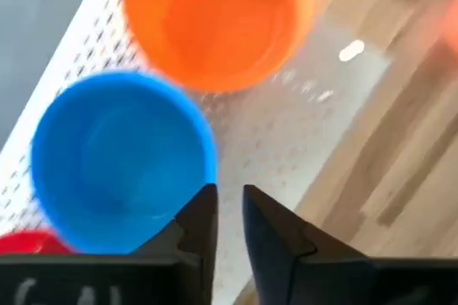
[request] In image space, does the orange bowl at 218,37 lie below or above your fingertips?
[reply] above
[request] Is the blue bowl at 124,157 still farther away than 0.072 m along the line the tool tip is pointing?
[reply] yes
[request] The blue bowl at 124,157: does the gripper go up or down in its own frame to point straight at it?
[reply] down
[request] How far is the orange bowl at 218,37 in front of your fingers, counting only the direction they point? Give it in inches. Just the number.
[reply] 5.5
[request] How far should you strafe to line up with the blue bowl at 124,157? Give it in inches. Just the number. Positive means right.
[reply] -3.0
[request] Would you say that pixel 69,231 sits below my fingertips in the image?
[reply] yes
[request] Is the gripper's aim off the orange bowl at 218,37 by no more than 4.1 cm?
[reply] no
